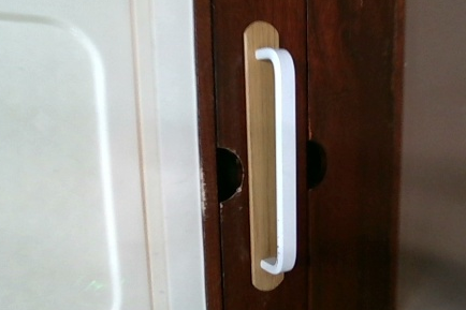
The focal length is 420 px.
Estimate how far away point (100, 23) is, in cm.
25.1
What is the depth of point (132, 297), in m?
0.287
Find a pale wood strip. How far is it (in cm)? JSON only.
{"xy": [263, 157], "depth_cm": 31.7}
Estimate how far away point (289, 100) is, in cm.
29.0
